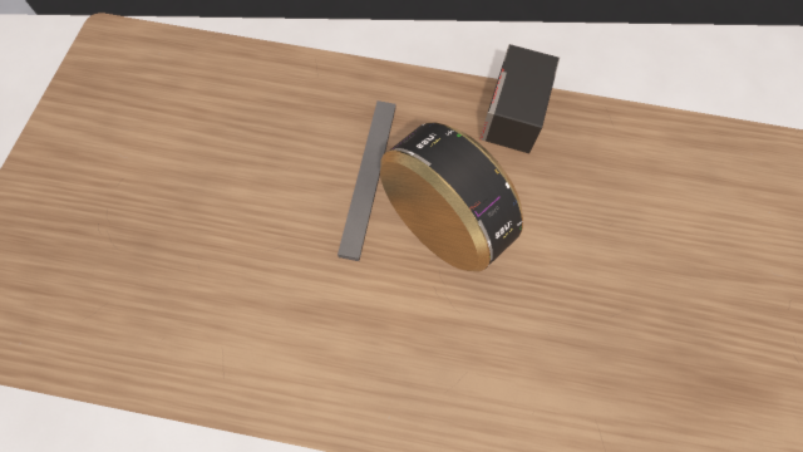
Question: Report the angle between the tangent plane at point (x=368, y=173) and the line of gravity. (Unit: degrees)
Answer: approx. 90 deg

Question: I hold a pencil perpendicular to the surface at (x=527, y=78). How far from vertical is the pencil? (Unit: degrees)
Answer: approx. 0 deg

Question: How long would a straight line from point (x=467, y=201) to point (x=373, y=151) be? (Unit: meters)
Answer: approx. 0.12 meters

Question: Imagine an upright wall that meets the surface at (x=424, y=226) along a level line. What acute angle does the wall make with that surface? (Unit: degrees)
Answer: approx. 0 deg

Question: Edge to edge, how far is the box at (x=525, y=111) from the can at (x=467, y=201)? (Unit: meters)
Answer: approx. 0.05 meters

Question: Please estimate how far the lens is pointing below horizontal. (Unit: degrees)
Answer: approx. 67 deg

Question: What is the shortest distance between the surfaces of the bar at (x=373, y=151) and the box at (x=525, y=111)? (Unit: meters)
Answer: approx. 0.06 meters

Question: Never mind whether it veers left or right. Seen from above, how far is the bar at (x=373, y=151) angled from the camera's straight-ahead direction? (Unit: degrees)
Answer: approx. 7 deg

